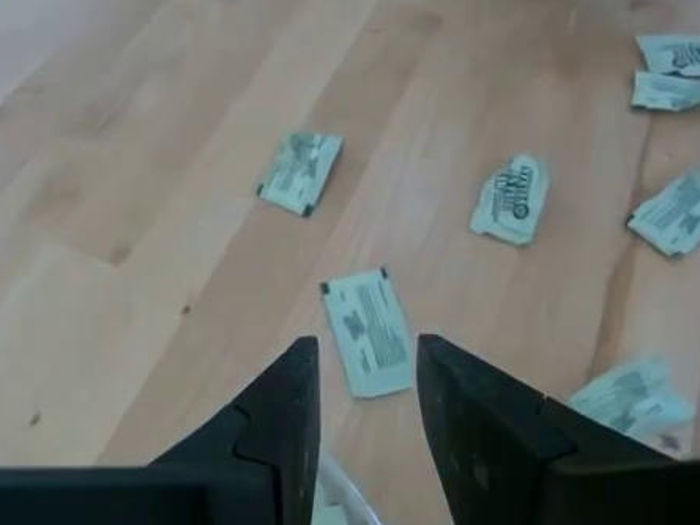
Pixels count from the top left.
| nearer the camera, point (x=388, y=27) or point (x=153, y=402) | Point (x=153, y=402). |
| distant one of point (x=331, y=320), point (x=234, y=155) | Point (x=234, y=155). |
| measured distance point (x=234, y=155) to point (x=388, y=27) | 14.3 cm. |
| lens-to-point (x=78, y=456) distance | 22.1 cm. |
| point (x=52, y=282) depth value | 25.8 cm. |
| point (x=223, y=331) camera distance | 24.8 cm. |
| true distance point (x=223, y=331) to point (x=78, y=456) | 8.5 cm. |
